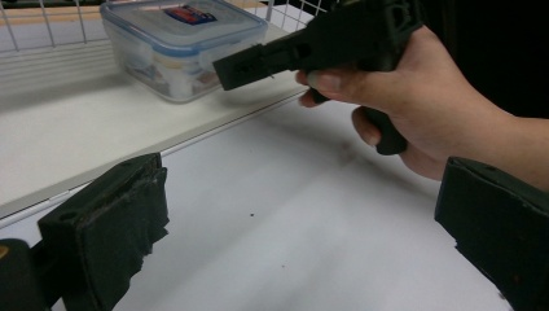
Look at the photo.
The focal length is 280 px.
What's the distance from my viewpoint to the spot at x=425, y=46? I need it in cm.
Approx. 17.9 cm.
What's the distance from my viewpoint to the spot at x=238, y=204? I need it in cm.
Approx. 18.9 cm.
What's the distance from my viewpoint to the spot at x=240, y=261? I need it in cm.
Approx. 16.0 cm.
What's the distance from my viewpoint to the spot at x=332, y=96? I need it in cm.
Approx. 18.7 cm.
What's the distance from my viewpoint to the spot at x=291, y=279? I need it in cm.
Approx. 15.9 cm.
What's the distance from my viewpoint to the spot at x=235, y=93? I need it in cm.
Approx. 26.0 cm.
